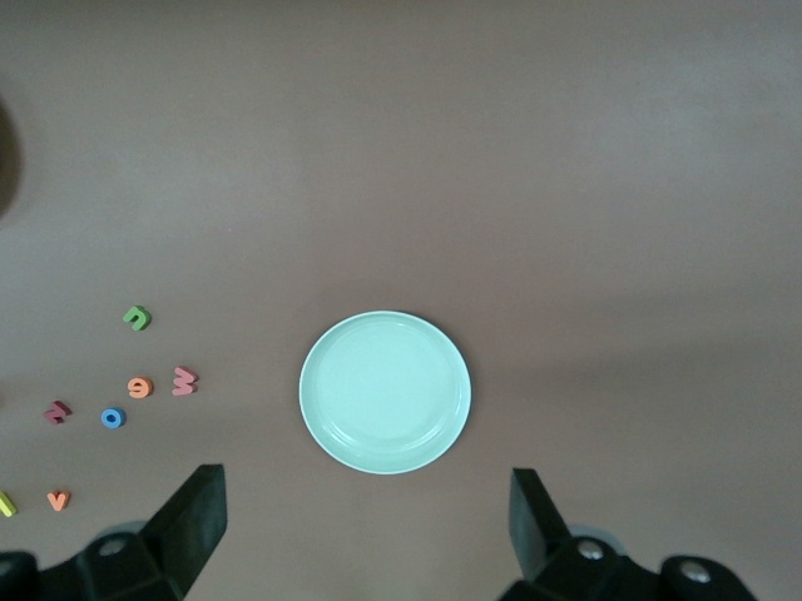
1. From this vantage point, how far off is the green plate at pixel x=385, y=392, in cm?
57.6 centimetres
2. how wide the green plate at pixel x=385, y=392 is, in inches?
7.9 inches
